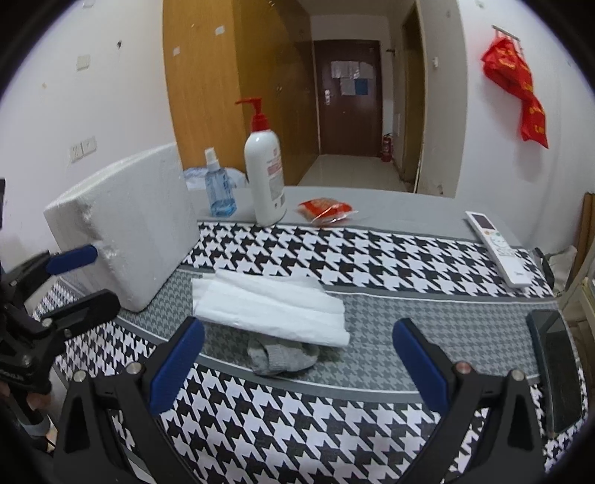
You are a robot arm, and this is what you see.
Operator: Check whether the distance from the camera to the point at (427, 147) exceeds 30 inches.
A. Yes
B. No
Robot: A
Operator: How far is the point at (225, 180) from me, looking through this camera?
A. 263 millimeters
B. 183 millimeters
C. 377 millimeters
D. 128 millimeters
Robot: C
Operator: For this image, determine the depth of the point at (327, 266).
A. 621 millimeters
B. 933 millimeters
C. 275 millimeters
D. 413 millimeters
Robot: C
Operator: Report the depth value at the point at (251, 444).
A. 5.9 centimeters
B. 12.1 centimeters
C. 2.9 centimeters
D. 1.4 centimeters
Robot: B
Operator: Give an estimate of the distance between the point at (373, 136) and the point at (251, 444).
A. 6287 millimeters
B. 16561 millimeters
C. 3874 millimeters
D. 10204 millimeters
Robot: C
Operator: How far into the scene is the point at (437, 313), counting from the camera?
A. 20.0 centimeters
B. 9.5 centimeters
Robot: A
